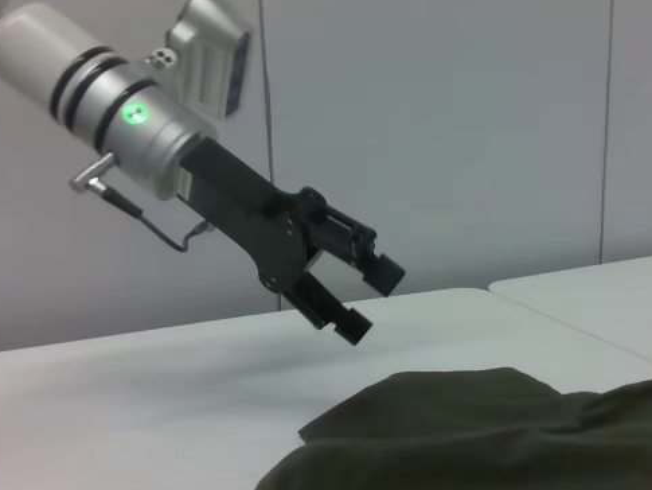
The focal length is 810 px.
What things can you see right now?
I can see a robot arm with a black two-fingered gripper, a dark green cloth, white flat surfaces and a grey panelled wall.
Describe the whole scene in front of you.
A silver and white robot arm reaches in from the upper left, with its black gripper open and pointing down to the right. Below it is a white surface, with a rumpled dark green cloth at the lower right. A plain grey wall with vertical seams fills the background.
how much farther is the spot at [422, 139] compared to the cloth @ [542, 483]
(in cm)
43.5 centimeters
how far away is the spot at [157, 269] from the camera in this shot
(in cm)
83.0 centimeters
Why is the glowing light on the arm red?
It isn't red; it's green.
